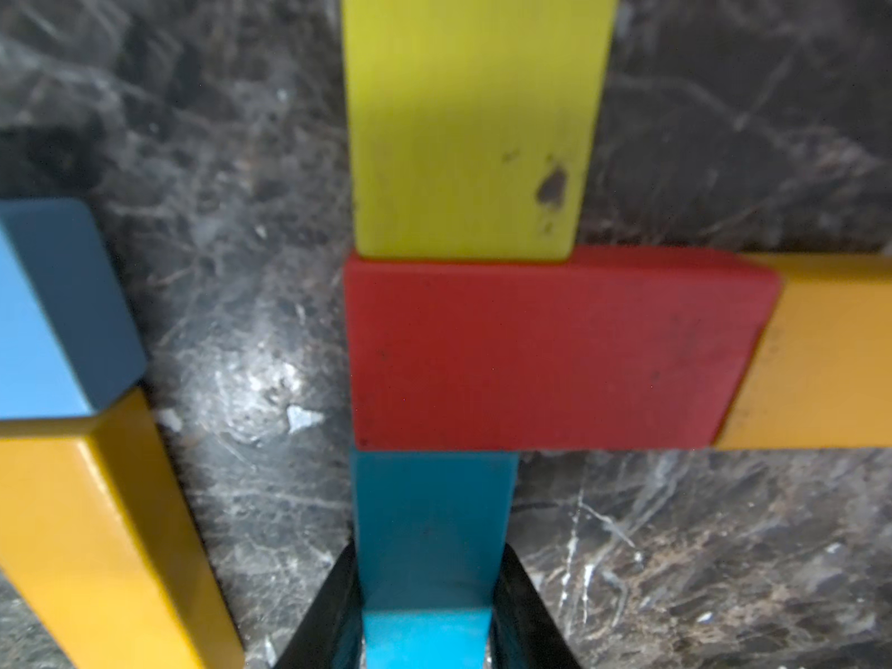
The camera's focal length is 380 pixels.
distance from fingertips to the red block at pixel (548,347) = 66 millimetres
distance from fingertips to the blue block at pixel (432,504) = 33 millimetres
